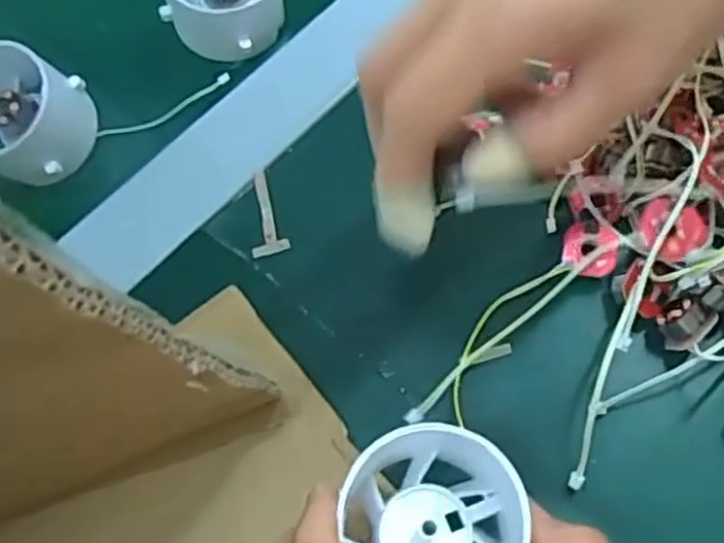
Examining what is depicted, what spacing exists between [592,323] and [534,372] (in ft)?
0.091

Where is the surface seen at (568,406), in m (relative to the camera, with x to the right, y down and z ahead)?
(0.073, 0.048, 0.265)

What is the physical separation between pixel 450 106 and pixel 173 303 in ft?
0.476

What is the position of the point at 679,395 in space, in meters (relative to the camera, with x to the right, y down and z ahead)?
(0.110, 0.043, 0.256)

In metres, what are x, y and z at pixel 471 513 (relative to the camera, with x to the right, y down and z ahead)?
(0.032, 0.070, 0.220)

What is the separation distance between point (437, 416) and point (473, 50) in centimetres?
13.2

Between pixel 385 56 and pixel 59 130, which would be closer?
pixel 385 56

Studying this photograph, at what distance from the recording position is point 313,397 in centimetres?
26.9

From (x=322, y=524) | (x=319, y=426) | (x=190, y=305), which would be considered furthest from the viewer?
(x=190, y=305)

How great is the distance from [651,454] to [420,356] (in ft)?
0.285

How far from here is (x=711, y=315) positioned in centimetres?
25.1

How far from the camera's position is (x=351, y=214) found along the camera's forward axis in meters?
0.305

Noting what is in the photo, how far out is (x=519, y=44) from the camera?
0.181 meters

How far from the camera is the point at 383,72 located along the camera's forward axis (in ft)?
0.657

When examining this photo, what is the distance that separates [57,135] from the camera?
0.328 meters

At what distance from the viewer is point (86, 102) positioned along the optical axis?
336 millimetres

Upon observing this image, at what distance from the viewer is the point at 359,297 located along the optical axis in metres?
0.290

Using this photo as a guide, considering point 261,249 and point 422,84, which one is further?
point 261,249

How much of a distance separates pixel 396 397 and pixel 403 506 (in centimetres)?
5.5

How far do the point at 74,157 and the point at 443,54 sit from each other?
0.207m

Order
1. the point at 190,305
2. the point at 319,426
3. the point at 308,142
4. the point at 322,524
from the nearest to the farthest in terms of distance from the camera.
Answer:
the point at 322,524
the point at 319,426
the point at 190,305
the point at 308,142

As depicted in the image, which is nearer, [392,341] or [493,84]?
[493,84]

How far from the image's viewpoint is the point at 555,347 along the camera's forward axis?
0.276 meters
